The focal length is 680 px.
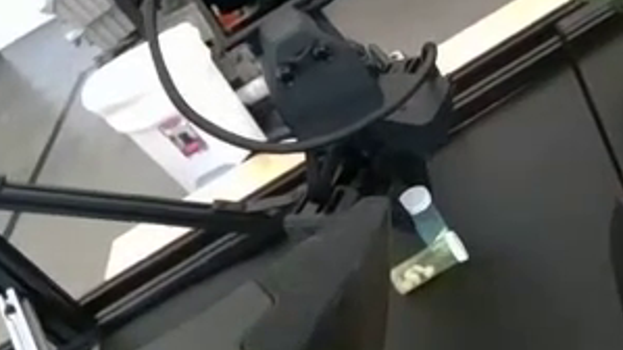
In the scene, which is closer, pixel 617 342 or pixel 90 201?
pixel 617 342

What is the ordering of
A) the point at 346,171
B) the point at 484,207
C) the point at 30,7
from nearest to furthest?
the point at 346,171, the point at 484,207, the point at 30,7

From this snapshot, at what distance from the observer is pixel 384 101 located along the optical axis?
1.356 ft

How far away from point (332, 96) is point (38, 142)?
381.1cm

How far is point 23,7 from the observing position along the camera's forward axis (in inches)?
199.74

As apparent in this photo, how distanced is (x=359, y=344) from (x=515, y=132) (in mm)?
580

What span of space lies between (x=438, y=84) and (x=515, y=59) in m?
0.281

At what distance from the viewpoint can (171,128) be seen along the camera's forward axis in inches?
97.41

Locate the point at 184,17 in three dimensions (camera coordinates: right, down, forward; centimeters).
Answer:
(-48.6, -62.3, 272.6)

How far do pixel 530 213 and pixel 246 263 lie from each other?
0.303m

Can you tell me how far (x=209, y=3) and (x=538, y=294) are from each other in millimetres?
304

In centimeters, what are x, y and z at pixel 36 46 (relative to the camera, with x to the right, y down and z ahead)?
(-201.0, -97.5, 537.3)

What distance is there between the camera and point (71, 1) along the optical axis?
8.431 feet

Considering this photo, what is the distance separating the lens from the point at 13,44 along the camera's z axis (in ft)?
17.884

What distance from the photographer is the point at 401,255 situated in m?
0.585

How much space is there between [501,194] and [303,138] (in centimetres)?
24.3

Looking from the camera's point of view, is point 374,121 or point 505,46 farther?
point 505,46

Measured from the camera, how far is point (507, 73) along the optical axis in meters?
0.678

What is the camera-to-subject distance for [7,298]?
28.28 inches

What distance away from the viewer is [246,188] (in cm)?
82.2

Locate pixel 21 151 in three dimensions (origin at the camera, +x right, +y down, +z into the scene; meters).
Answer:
(-1.520, -0.146, 3.941)

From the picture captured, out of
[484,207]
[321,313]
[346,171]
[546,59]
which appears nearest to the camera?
[321,313]

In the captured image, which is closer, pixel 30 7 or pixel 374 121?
pixel 374 121
